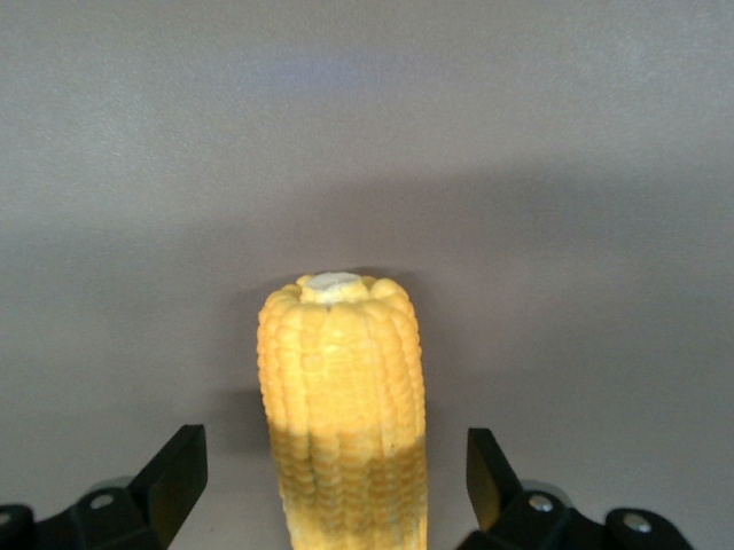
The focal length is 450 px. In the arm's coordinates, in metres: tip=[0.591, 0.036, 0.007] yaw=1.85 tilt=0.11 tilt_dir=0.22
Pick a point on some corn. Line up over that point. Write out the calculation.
Corn: at (342, 401)
Spot straight below the gripper: (340, 438)
Gap right in the picture ≈ 0.003 m
Gap up in the picture ≈ 0.033 m
Picture right, in the arm's axes = (cos(yaw), sin(yaw)) = (cos(1.85), sin(1.85)) = (-0.276, 0.961)
Picture up, in the arm's axes = (-sin(yaw), cos(yaw)) = (-0.961, -0.276)
Move = gap right * picture right + gap up * picture up = 0.003 * (-0.276, 0.961) + 0.033 * (-0.961, -0.276) = (-0.033, -0.006) m
Goal = tip + move = (0.591, 0.036) + (-0.033, -0.006) = (0.558, 0.030) m
Distance to move = sqrt((-0.033)^2 + (-0.006)^2) = 0.034 m
Lined up already (within 0.02 m)? 0.034 >= 0.02, so no
